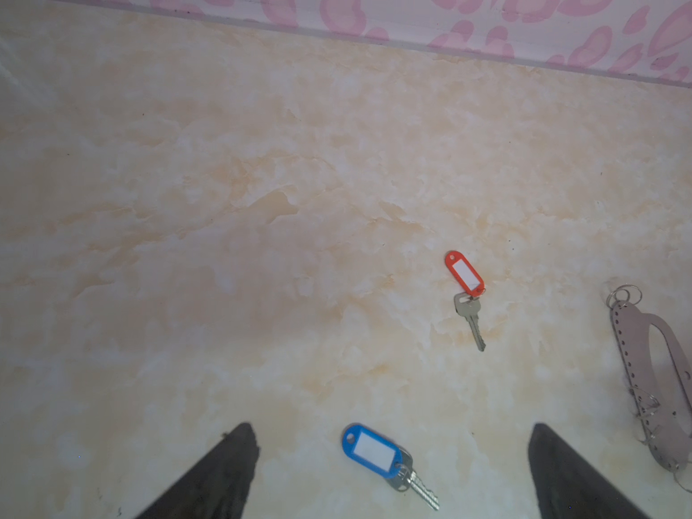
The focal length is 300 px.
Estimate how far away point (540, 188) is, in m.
0.361
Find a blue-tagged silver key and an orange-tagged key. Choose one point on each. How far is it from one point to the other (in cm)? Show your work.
Blue-tagged silver key: at (366, 446), depth ≈ 22.8 cm
Orange-tagged key: at (459, 265), depth ≈ 30.0 cm
Offset across the image ≈ 15.5 cm
Depth offset = 30.0 - 22.8 = 7.2 cm
Total distance = √(offset across the image² + depth offset²) = √(15.5² + 7.2²) = 17.1 cm
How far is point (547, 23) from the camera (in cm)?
42.2
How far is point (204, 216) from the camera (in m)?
0.267
